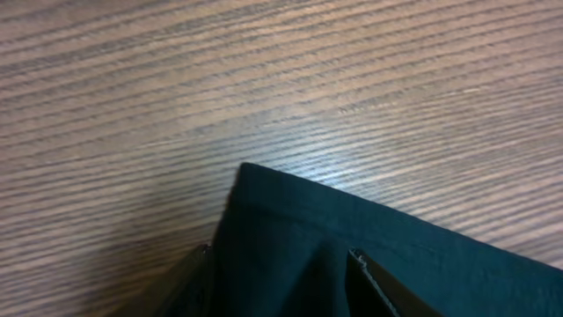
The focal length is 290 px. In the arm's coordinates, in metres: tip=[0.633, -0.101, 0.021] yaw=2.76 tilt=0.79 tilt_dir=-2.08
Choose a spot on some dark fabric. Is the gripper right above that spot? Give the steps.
Dark fabric: at (294, 223)
Spot straight below the gripper: (273, 259)
Offset right in the picture ≈ 0.008 m
Offset up in the picture ≈ 0.014 m
Picture right, in the arm's axes = (cos(yaw), sin(yaw)) = (cos(2.76), sin(2.76)) = (-0.928, 0.372)
Picture up, in the arm's axes = (-sin(yaw), cos(yaw)) = (-0.372, -0.928)
Move = offset right * picture right + offset up * picture up = 0.008 * (-0.928, 0.372) + 0.014 * (-0.372, -0.928) = (-0.013, -0.010) m
New position = tip + move = (0.633, -0.101) + (-0.013, -0.010) = (0.620, -0.111) m
Distance to move = sqrt((-0.013)^2 + (-0.010)^2) = 0.016 m
Lined up (within 0.02 m)? 0.016 < 0.02, so yes
